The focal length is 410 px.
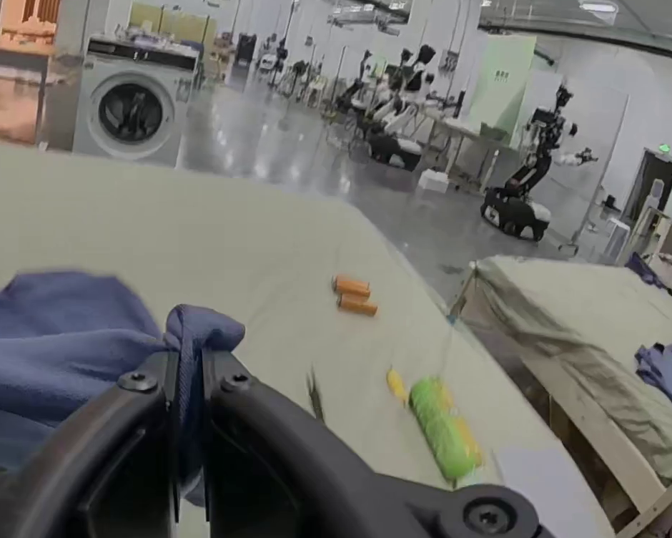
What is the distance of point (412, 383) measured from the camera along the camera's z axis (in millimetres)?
618

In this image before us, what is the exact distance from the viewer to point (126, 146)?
1.88m

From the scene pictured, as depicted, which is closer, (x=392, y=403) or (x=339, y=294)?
(x=392, y=403)

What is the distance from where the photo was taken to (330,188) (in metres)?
3.40

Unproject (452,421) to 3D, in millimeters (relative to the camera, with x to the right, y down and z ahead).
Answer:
(160, 199, 516)

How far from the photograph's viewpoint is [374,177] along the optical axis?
422.3cm

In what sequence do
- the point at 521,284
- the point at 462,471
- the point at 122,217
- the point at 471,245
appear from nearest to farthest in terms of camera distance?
the point at 462,471
the point at 122,217
the point at 521,284
the point at 471,245

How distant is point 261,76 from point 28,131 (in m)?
5.26

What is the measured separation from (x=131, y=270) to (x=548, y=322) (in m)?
1.31

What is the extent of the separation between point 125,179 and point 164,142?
1238mm

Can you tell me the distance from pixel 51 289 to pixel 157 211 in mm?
403

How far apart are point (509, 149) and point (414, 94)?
4.497 ft

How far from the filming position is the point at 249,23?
668.2 cm

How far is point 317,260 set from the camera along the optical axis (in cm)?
86.2

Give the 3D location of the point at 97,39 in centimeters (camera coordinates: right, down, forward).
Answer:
(-113.0, -112.0, 151.7)

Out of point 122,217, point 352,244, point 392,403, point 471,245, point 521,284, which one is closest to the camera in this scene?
point 392,403

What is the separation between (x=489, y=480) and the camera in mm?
489

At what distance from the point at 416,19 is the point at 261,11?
297.9 centimetres

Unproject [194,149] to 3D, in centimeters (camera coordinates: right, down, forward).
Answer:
(-118.5, -100.3, 318.2)

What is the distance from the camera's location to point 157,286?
1.921ft

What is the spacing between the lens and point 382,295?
32.69 inches

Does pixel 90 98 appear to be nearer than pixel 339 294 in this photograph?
No

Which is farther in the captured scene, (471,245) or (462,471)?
(471,245)
